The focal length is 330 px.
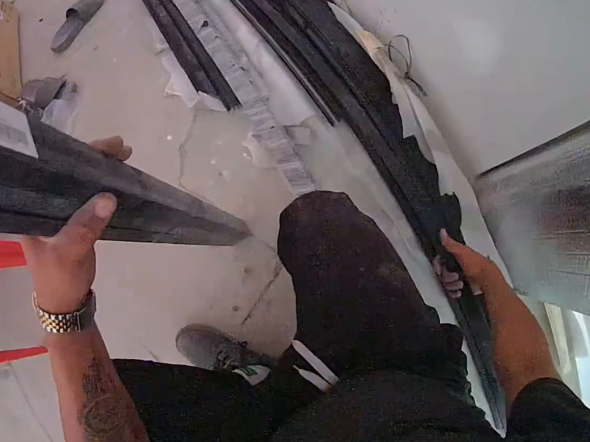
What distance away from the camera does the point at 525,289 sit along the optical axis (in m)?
0.65

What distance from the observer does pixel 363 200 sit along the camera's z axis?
772mm

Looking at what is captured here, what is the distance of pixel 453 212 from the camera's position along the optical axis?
67.9 cm

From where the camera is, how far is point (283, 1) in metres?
0.78

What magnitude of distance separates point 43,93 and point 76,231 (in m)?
0.99

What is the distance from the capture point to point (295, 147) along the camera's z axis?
30.15 inches

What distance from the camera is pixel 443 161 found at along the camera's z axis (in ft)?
2.25

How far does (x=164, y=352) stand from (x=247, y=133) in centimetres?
59.1

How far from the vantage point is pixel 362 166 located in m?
0.77

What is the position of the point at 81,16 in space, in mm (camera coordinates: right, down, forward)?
(-732, -744, 828)

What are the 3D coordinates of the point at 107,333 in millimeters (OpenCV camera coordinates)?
(-499, 310, 758)

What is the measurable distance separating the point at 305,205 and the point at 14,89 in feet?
3.53

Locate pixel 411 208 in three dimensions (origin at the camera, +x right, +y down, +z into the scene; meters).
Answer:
(0.269, -0.028, 0.732)

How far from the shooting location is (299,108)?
77.0 centimetres

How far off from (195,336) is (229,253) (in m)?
0.22

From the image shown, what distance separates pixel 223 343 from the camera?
0.71 meters
